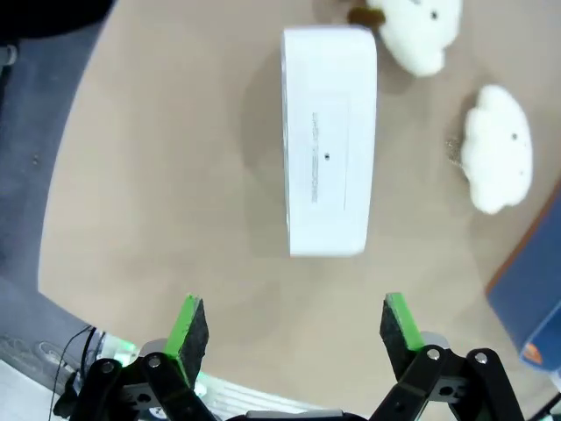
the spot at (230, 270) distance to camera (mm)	270
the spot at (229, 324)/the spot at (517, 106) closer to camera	spot at (517, 106)
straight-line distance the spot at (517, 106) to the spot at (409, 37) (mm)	111
